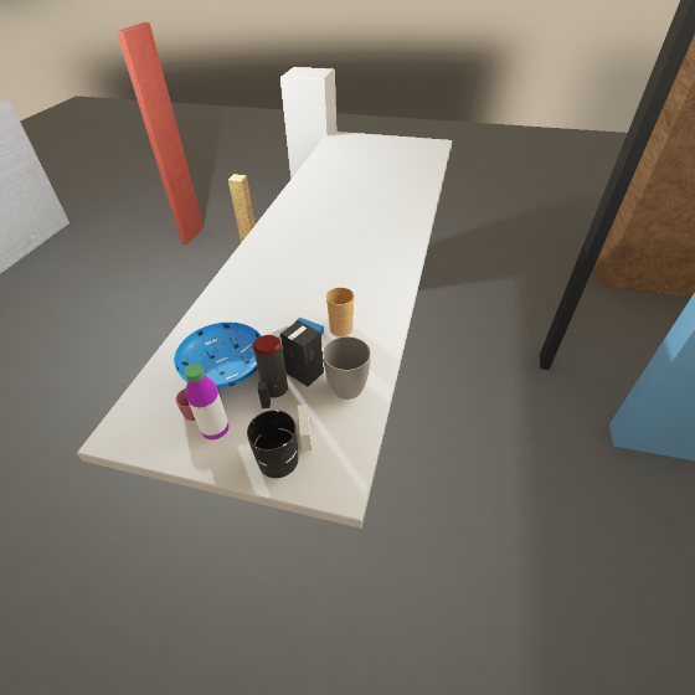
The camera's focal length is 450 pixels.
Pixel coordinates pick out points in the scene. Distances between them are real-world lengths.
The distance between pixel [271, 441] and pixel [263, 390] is 4 in.
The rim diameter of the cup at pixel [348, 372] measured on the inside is 4 in.
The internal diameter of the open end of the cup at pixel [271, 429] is 3 in.
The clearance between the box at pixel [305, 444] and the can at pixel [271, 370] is 3 in.
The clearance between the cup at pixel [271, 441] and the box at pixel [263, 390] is 3 in.
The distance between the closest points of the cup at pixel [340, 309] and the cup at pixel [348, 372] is 4 in.
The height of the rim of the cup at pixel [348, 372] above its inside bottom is 4 in.
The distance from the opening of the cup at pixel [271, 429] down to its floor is 4 in.
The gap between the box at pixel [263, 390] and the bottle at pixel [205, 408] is 3 in.
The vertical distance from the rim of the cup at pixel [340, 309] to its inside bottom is 4 in.
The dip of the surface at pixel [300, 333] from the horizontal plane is 0 deg.
